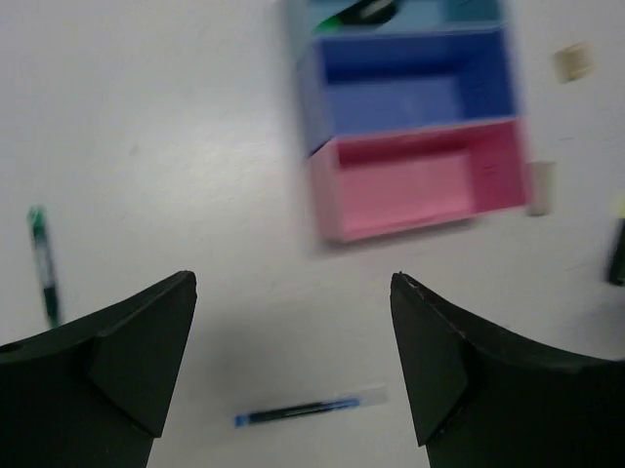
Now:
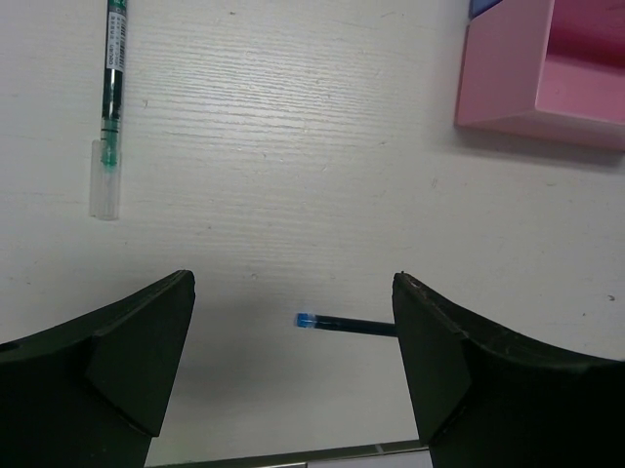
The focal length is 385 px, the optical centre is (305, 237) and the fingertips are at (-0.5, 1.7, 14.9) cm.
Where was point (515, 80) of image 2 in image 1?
[333, 209]
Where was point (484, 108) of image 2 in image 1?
[328, 227]
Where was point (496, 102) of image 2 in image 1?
[331, 224]
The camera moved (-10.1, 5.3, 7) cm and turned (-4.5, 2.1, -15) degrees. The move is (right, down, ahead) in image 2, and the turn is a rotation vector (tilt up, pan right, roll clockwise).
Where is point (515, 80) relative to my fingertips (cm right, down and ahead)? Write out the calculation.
Same point in image 1: (333, 209)
Lens distortion: small
Corrected for the turn = (333, 209) rotated by (4.5, -2.1, 15) degrees = (329, 185)
Shift in x = 329 - 515 = -186 px
Pixels from centre = 329 - 305 = 24 px
Depth = (focal length · move right - pixels from centre · move ahead) / shift = (385 · (-10.1) - 24 · 7) / (-186) = (-3888.5 - 168) / (-186) = -4056.5 / (-186) = 21.8 cm
Right of the camera ≈ 12.1 cm
Down from the camera ≈ -9.1 cm
From the fingertips = (right, down, depth) - fingertips = (12.1, -9.1, 21.8) - (-0.5, 1.7, 14.9) = (12.6, -10.8, 6.9) cm
Between the fingers? no
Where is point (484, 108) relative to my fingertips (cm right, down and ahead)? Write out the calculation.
Same point in image 1: (328, 227)
Lens distortion: small
Corrected for the turn = (328, 227) rotated by (4.5, -2.1, 15) degrees = (320, 201)
Shift in x = 320 - 484 = -164 px
Pixels from centre = 320 - 305 = 15 px
Depth = (focal length · move right - pixels from centre · move ahead) / shift = (385 · (-10.1) - 15 · 7) / (-164) = (-3888.5 - 105) / (-164) = -3993.5 / (-164) = 24.4 cm
Right of the camera ≈ 11.5 cm
Down from the camera ≈ -8.3 cm
From the fingertips = (right, down, depth) - fingertips = (11.5, -8.3, 24.4) - (-0.5, 1.7, 14.9) = (12.0, -10.0, 9.5) cm
Between the fingers? no
